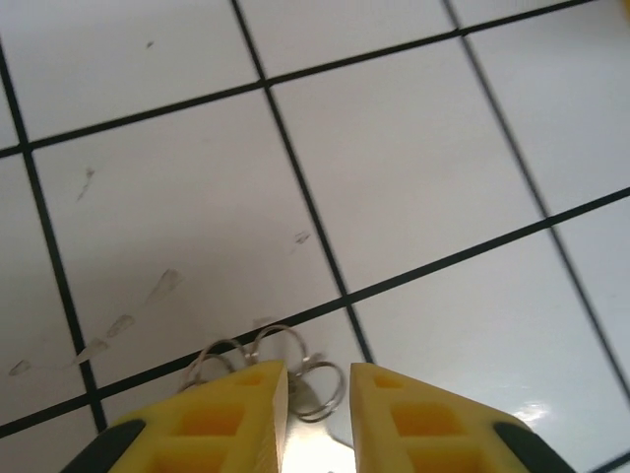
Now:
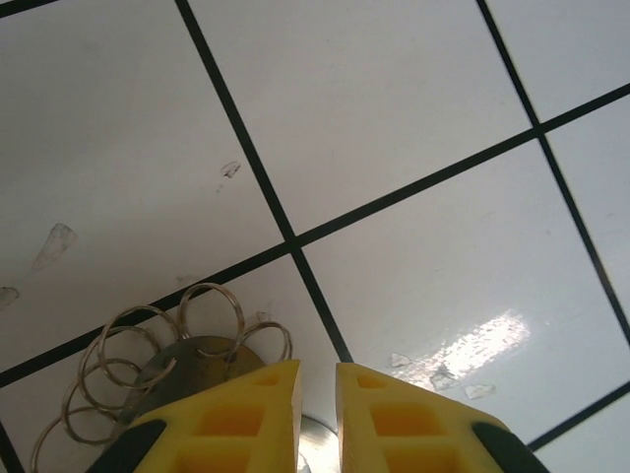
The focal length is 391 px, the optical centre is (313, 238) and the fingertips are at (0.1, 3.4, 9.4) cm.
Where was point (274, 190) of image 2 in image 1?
[333, 257]
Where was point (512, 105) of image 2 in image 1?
[525, 200]
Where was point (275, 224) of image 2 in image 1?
[333, 283]
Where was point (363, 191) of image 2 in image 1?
[403, 262]
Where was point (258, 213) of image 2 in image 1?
[321, 273]
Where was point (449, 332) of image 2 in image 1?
[478, 388]
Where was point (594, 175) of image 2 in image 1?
[597, 263]
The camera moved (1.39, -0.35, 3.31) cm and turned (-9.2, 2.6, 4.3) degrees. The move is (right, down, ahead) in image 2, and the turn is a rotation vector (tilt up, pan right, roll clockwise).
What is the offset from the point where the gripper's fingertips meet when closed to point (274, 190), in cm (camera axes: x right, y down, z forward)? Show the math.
Match in image 1: (333, 257)
Lens distortion: small
With the camera's turn undone = (333, 257) rotated by (9.2, -2.6, -4.3) degrees = (314, 193)
Shift in x = 314 - 274 = 40 px
Pixels from centre = 314 - 313 = 1 px
Depth = (focal length × move right - pixels from centre × move ahead) / shift = (391 × 1.39 - 1 × 3.31) / 40 = (543.49 - 3.31) / 40 = 540.18 / 40 = 13.5 cm
Right of the camera = (x - centre x) × depth / focal length = (274 - 313) × 13.5 / 391 = -1.3 cm
Down from the camera = (y - centre y) × depth / focal length = (190 - 238) × 13.5 / 391 = -1.7 cm
Offset = (right, down, depth) - fingertips = (-1.3, -1.7, 13.5) - (0.1, 3.4, 9.4) = (-1.4, -5.1, 4.1) cm
Would closing now pinch that exact spot? no
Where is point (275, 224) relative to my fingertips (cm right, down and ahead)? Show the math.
Match in image 1: (333, 283)
Lens distortion: small
With the camera's turn undone = (333, 283) rotated by (9.2, -2.6, -4.3) degrees = (316, 219)
Shift in x = 316 - 275 = 41 px
Pixels from centre = 316 - 313 = 3 px
Depth = (focal length × move right - pixels from centre × move ahead) / shift = (391 × 1.39 - 3 × 3.31) / 41 = (543.49 - 9.93) / 41 = 533.56 / 41 = 13.0 cm
Right of the camera = (x - centre x) × depth / focal length = (275 - 313) × 13.0 / 391 = -1.3 cm
Down from the camera = (y - centre y) × depth / focal length = (224 - 238) × 13.0 / 391 = -0.5 cm
Offset = (right, down, depth) - fingertips = (-1.3, -0.5, 13.0) - (0.1, 3.4, 9.4) = (-1.4, -3.9, 3.6) cm
Would closing now pinch that exact spot? no
